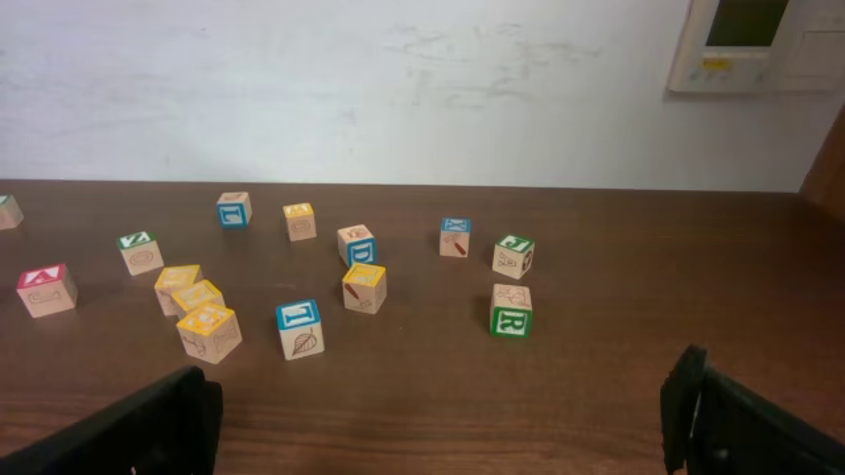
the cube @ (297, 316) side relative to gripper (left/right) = left
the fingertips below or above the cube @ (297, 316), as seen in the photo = below
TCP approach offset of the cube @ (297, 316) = 20cm
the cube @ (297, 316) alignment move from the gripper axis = 9cm left; 12cm down
